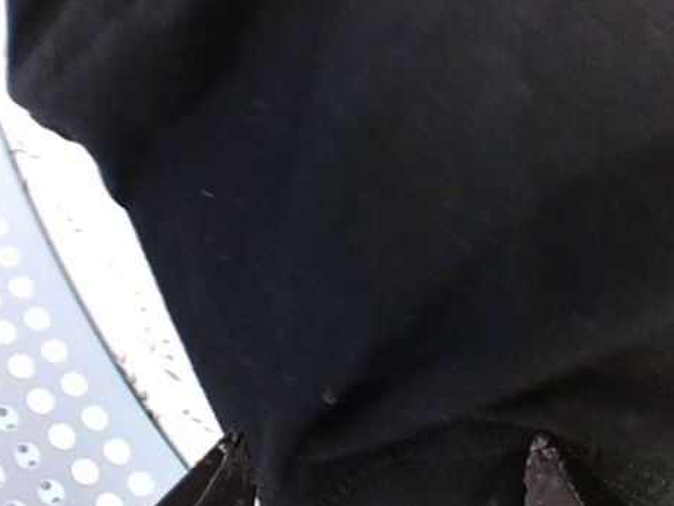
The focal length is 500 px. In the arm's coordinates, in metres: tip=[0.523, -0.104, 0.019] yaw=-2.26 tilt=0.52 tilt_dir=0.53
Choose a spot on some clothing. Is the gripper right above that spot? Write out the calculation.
Clothing: at (475, 147)
Where the gripper would land: (408, 437)
Error right in the image ≈ 0.009 m
Error up in the image ≈ 0.062 m
Image right, in the arm's axes = (cos(yaw), sin(yaw)) = (cos(-2.26), sin(-2.26)) = (-0.636, -0.772)
Image up, in the arm's axes = (-sin(yaw), cos(yaw)) = (0.772, -0.636)
Move = error right · image right + error up · image up = 0.009 · (-0.636, -0.772) + 0.062 · (0.772, -0.636) = (0.042, -0.046) m
Goal = tip + move = (0.523, -0.104) + (0.042, -0.046) = (0.565, -0.150) m
Length of the move = √(0.042² + (-0.046)²) = 0.062 m
Lined up (within 0.02 m)? 0.062 ≥ 0.02, so no
